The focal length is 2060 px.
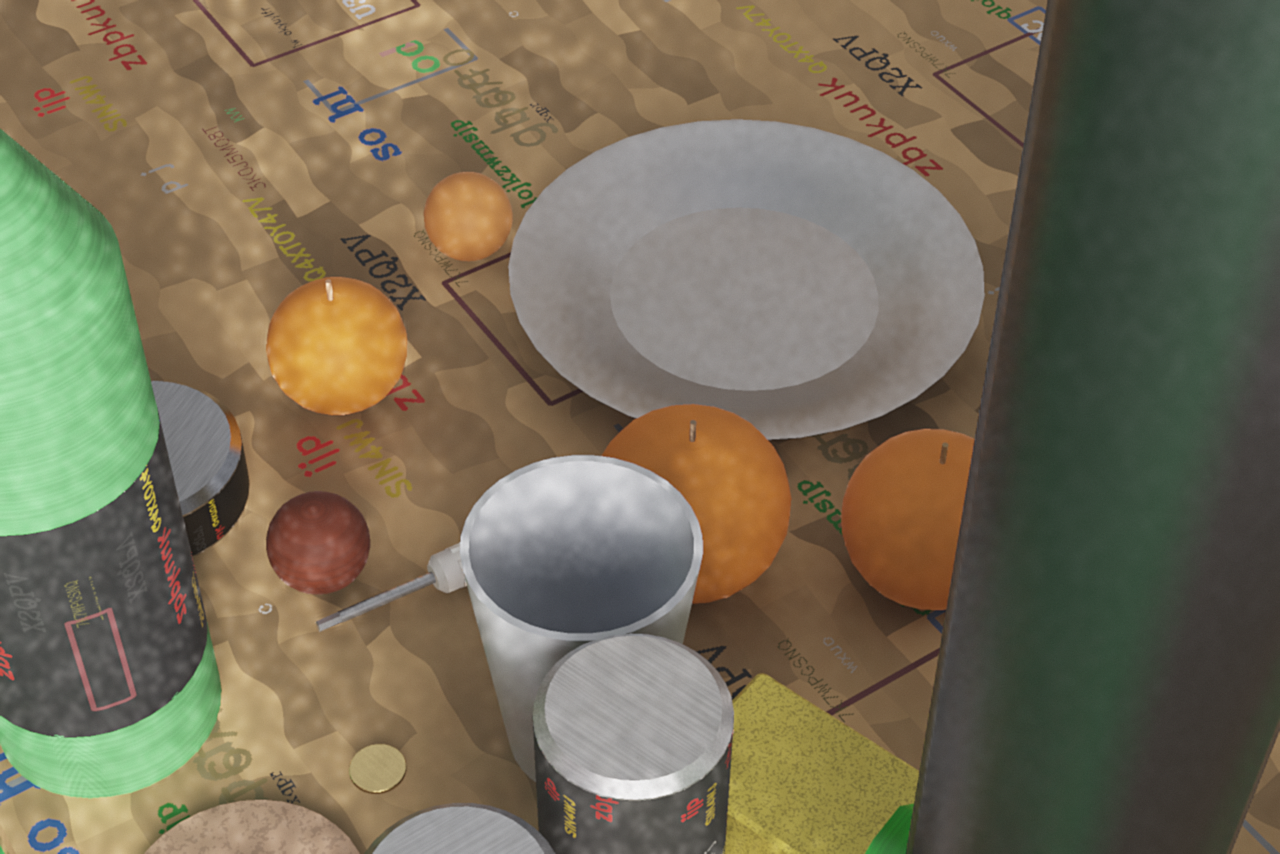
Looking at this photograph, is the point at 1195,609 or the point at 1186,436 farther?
the point at 1195,609

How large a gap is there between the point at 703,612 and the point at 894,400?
136 mm

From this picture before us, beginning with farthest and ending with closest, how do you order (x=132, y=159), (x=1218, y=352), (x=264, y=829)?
(x=132, y=159) > (x=264, y=829) > (x=1218, y=352)

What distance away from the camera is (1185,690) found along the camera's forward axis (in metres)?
0.40

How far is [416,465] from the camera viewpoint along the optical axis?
0.91m

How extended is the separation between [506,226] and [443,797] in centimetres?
30.8

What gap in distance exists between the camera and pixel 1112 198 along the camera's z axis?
0.32 meters

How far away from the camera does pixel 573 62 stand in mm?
1115

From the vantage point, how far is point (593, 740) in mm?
664

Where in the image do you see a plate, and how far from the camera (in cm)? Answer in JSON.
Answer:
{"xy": [747, 276], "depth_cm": 99.2}

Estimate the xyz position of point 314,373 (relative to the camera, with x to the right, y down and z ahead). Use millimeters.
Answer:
(-141, -23, 894)

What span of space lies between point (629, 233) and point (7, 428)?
42.5 centimetres

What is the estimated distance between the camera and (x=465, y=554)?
727mm

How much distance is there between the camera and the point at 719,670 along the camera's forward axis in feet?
2.74

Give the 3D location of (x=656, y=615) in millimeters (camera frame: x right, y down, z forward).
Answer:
(6, 65, 708)

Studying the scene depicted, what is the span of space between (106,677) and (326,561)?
4.63 inches

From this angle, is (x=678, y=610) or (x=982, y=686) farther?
(x=678, y=610)

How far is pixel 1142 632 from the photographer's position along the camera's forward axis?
384 millimetres

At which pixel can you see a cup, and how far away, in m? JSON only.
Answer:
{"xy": [573, 571], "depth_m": 0.793}
